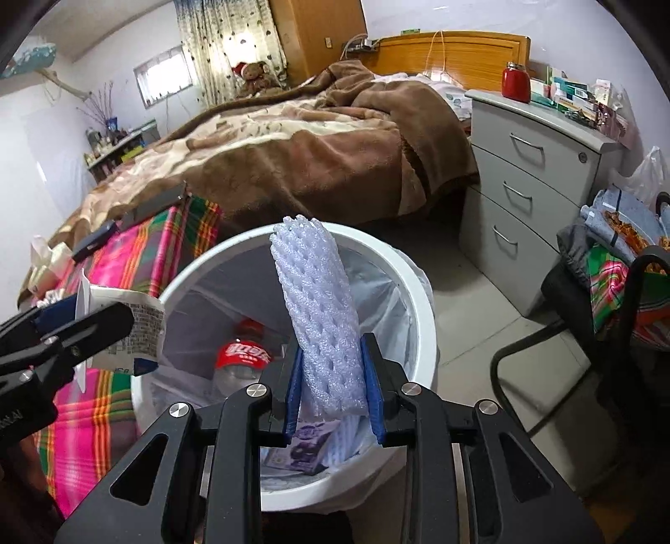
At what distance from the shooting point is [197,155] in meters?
0.802

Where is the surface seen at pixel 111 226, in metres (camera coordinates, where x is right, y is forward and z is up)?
(-0.426, 0.366, 0.101)

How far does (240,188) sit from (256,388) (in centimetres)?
59.4

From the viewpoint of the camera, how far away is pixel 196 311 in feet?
0.793

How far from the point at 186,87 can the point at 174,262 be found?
266.5 cm

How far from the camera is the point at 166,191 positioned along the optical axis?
415 millimetres

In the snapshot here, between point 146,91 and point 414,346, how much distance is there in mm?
3071

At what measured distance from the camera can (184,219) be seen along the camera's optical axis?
1.268 feet

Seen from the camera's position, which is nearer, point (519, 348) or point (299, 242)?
point (299, 242)

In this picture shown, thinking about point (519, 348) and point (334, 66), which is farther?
point (334, 66)

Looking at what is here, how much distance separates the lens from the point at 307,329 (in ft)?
0.356

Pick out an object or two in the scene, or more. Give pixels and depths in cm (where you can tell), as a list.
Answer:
- foam fruit net (316, 310)
- printed wrapper (302, 448): 19.1 cm
- red label (243, 356): 22.5 cm

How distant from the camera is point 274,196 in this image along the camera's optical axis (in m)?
0.580

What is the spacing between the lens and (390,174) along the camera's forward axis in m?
0.611

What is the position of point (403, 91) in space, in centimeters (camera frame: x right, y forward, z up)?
(21.2, 57.2, 53.0)

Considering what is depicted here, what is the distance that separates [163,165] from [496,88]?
1.368 m

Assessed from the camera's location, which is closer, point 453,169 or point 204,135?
point 453,169

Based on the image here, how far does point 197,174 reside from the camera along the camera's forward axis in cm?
56.6
